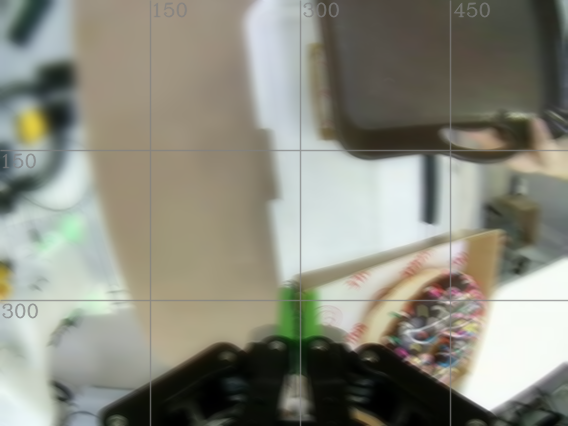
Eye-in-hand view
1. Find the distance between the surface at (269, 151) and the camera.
About 43.9 centimeters.
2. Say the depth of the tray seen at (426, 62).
About 22.1 centimeters.
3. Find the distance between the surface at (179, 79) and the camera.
About 38.9 centimeters.
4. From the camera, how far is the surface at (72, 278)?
About 51.7 centimeters.
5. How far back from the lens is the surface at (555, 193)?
About 157.5 centimeters.
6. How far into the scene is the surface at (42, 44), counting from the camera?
About 43.6 centimeters.
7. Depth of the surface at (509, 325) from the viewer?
About 68.9 centimeters.
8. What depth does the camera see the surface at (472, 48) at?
About 22.1 centimeters.
